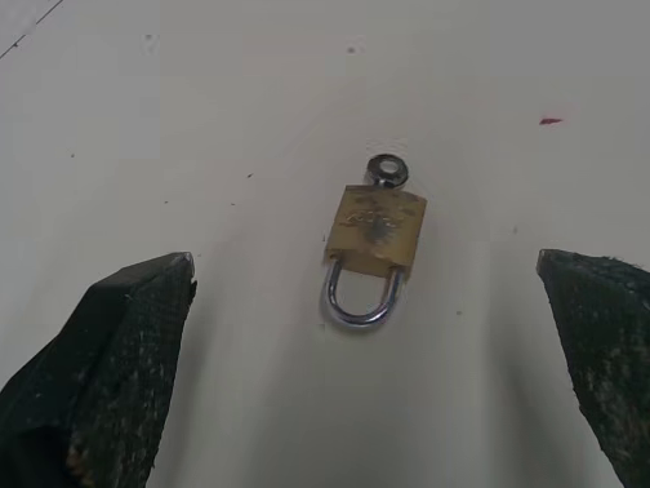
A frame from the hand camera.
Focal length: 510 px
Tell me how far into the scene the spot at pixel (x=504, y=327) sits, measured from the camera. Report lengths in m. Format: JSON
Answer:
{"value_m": 0.122}
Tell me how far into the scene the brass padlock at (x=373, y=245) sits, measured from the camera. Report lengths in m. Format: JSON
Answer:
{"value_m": 0.128}
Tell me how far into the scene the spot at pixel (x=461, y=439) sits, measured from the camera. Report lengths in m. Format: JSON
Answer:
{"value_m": 0.111}
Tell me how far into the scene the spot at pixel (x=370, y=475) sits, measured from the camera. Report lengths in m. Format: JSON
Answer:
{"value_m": 0.109}
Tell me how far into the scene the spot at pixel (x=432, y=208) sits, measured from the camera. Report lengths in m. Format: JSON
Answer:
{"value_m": 0.142}
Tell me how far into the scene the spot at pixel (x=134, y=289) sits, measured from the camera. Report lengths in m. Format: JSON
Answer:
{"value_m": 0.076}
